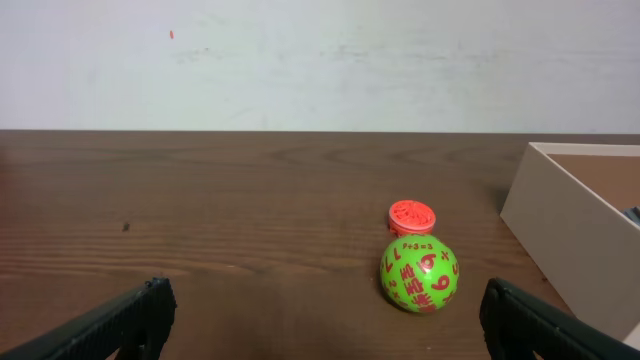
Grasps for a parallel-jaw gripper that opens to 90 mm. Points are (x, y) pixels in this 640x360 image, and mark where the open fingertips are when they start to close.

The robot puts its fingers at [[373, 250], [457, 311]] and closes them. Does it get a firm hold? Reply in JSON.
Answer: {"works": true}

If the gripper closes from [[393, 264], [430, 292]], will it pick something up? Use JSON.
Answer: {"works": false, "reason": "too_narrow"}

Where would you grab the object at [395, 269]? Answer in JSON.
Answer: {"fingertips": [[377, 253], [462, 295]]}

